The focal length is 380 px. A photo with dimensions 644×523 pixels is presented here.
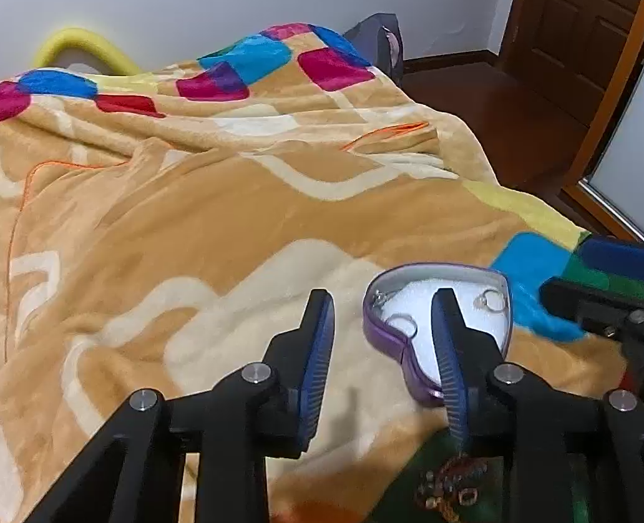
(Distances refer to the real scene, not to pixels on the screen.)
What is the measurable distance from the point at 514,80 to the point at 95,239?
7.113 ft

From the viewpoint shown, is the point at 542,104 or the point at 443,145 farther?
the point at 542,104

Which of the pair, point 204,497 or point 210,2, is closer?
point 204,497

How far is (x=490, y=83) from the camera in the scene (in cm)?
170.9

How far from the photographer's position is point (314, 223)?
0.30 metres

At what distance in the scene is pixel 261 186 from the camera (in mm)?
318

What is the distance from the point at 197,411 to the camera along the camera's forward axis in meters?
0.08

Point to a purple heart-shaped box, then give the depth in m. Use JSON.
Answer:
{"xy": [415, 364], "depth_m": 0.210}

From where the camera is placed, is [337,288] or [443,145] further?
[443,145]

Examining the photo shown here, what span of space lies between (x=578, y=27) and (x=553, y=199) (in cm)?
95.3

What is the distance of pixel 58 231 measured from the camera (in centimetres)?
33.4

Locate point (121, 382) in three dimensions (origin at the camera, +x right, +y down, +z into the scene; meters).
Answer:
(-0.134, 0.083, 0.221)

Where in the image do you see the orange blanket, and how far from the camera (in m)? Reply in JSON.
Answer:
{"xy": [165, 208], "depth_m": 0.291}

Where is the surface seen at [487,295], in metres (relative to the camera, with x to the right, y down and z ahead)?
(0.112, 0.026, 0.245)

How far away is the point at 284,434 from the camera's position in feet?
0.24

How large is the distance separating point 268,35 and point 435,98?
1.18 metres

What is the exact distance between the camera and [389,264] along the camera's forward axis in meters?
0.29

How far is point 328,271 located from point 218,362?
0.11 metres

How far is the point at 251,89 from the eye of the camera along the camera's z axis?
1.984 feet
